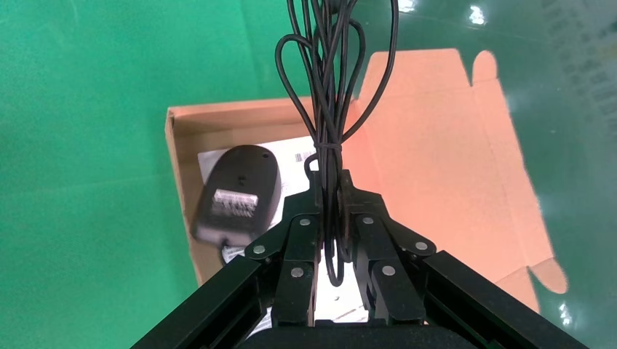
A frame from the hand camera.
In the depth comparison of the box located at (182, 187) and pixel (434, 267), the closer one is pixel (434, 267).
In the depth comparison of pixel (174, 297) and pixel (183, 323), the closer one is pixel (183, 323).
In the depth comparison of pixel (451, 220) and pixel (180, 116), the closer one is pixel (180, 116).
The distance from the box located at (182, 187) to pixel (180, 116) is 0.057 m.
